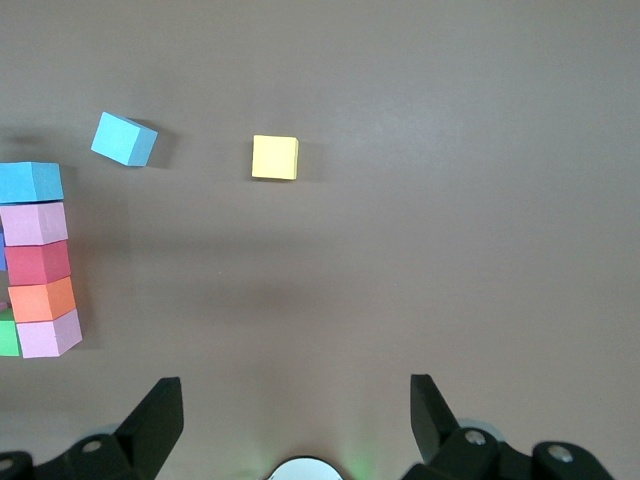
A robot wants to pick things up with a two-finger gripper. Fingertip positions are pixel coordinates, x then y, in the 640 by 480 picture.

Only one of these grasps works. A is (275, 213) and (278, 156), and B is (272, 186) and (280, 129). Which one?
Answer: B

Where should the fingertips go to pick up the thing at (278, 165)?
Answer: [[251, 156], [303, 160]]

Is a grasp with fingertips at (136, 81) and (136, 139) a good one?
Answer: No

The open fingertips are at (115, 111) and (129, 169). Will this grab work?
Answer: Yes

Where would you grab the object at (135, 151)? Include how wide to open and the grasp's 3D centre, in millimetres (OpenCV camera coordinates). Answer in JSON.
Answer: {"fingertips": [[123, 167], [125, 110]], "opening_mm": 86, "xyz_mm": [-306, -159, 594]}

